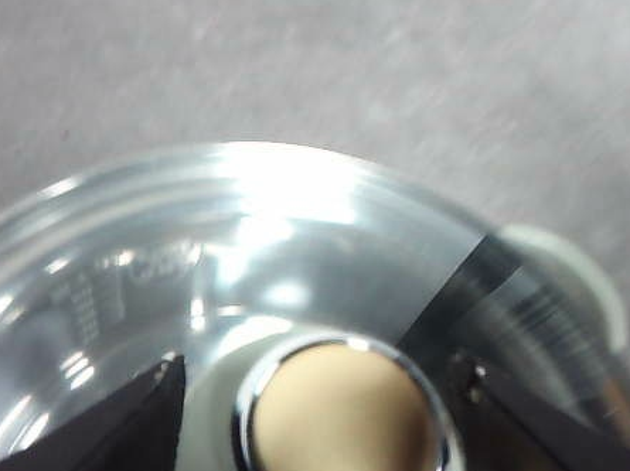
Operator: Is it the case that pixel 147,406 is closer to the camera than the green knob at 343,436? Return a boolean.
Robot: True
